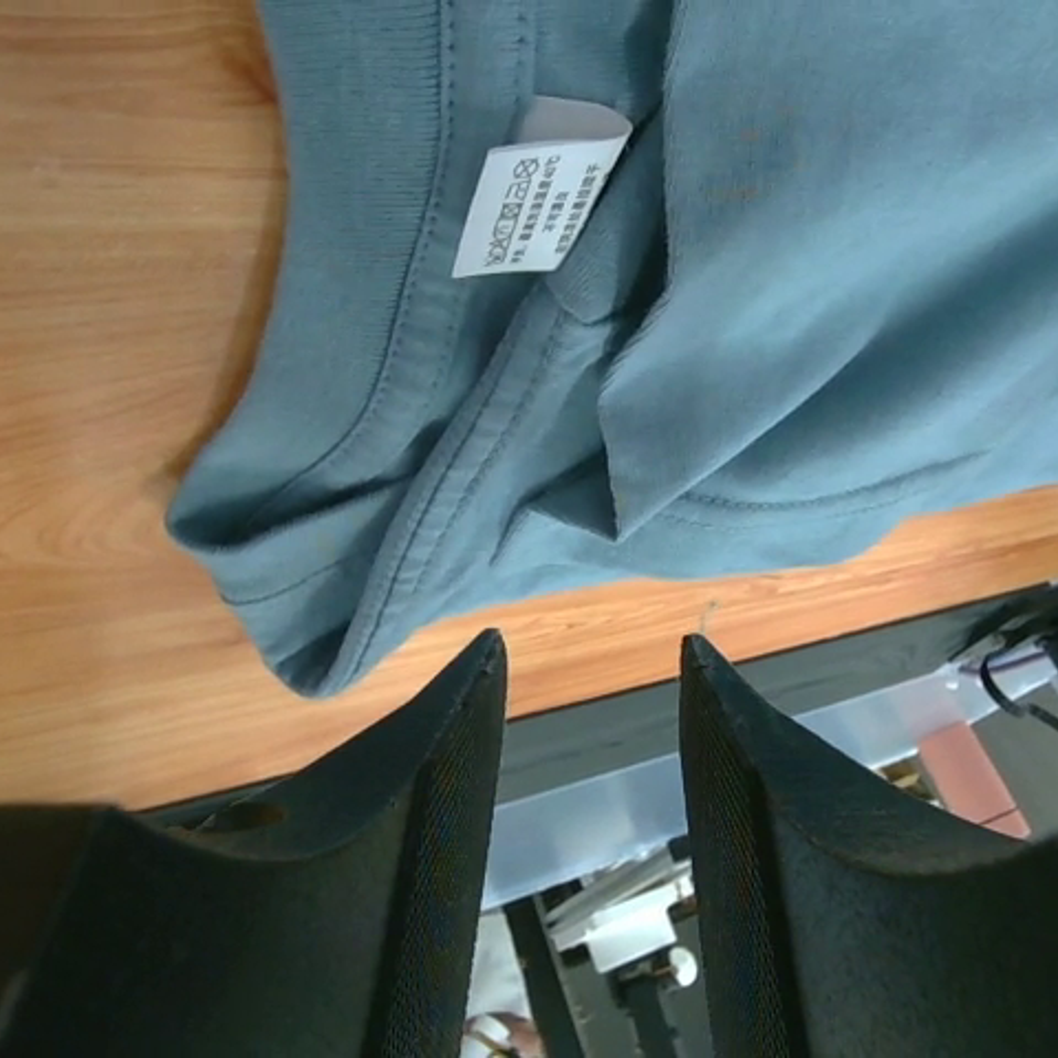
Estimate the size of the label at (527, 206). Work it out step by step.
Real size: about 2.5 cm
Edge pixels: (495, 272), (580, 102)
Size in pixels = sqrt((580 - 495)^2 + (272 - 102)^2) = 190 px
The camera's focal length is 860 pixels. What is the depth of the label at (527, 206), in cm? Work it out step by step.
Distance from the camera = focal length * real size / size in pixels = 860 * 2.5 / 190 = 11.3 cm
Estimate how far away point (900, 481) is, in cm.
22.7
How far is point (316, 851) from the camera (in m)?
0.055
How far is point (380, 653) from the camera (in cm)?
18.5
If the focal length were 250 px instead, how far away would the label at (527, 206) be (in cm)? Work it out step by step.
Distance from the camera = focal length * real size / size in pixels = 250 * 2.5 / 190 = 3.3 cm
